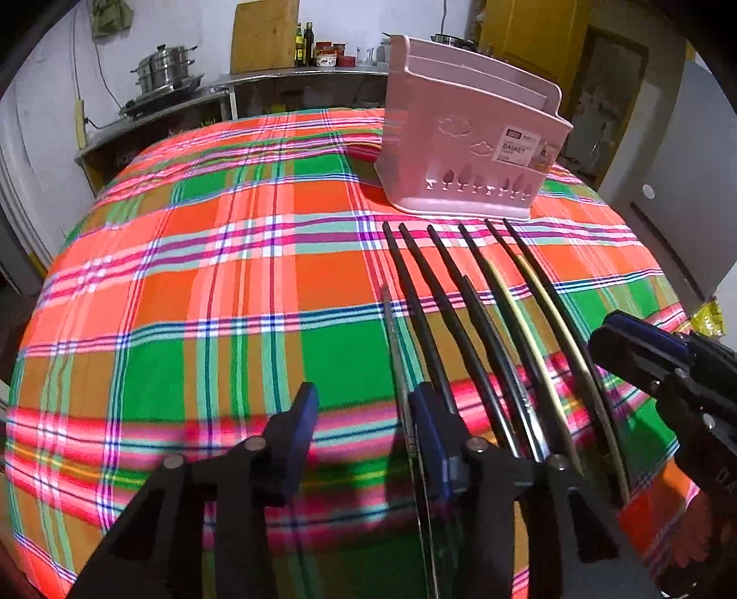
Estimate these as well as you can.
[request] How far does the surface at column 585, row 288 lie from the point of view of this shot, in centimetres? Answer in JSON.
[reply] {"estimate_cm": 18.3}
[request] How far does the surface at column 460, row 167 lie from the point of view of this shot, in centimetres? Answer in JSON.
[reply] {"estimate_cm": 18.4}
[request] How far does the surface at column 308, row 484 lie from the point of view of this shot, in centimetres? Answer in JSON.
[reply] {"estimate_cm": 10.2}
